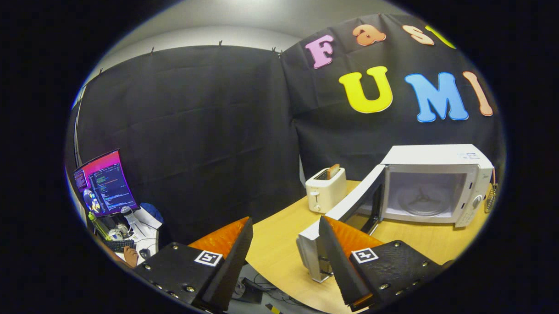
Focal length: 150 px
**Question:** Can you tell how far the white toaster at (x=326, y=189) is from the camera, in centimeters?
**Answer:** 53.8 cm

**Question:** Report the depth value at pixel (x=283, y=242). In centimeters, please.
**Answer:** 44.4 cm

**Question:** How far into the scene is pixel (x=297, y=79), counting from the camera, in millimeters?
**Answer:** 1080 mm

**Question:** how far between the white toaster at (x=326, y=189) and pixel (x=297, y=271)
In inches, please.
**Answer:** 14.0 in

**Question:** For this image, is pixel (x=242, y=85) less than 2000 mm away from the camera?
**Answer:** Yes

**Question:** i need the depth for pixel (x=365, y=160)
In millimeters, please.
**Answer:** 807 mm

